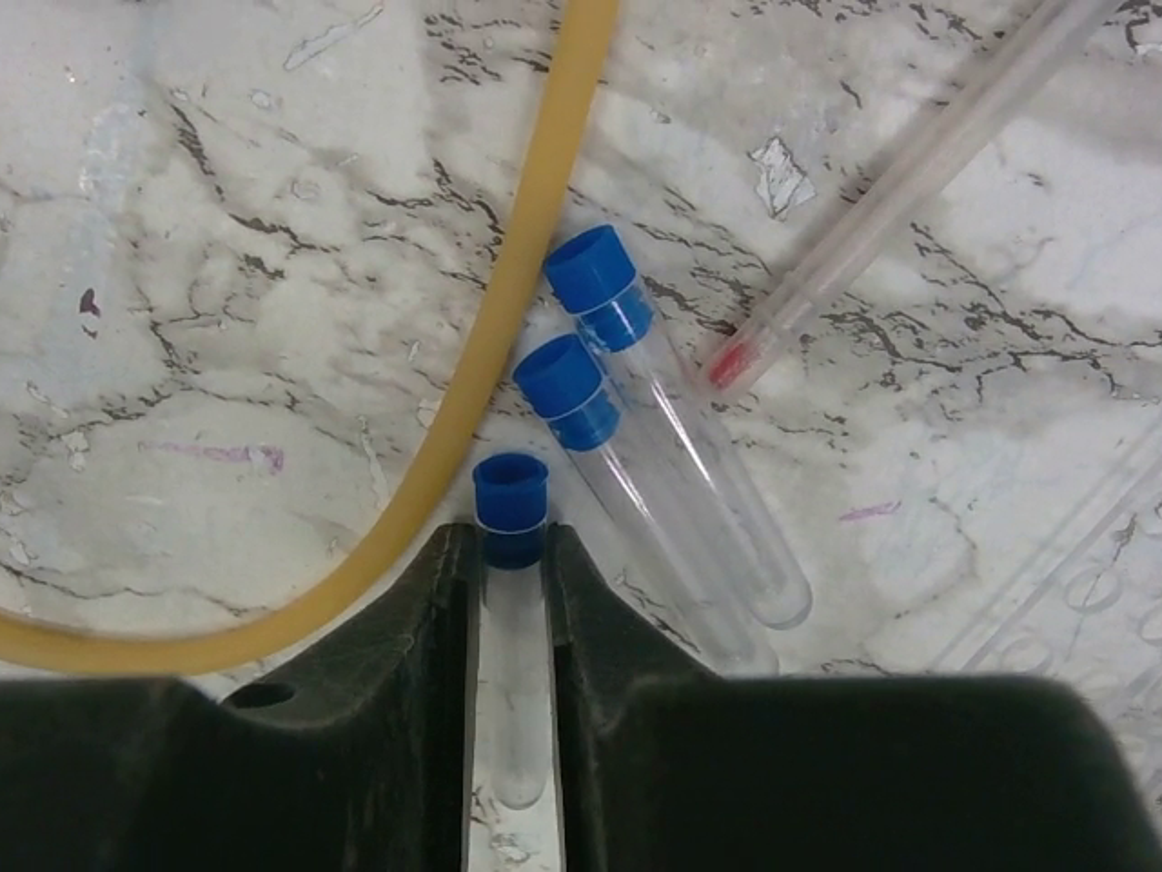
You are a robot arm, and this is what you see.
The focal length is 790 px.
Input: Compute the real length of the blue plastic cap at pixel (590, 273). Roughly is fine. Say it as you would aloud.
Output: nineteen millimetres
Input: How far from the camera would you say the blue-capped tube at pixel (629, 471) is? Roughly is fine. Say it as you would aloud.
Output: one hundred forty-five millimetres
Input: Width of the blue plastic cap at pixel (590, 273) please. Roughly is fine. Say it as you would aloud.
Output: twelve millimetres
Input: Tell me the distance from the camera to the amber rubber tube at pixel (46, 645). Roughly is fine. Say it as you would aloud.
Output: one hundred sixty-three millimetres
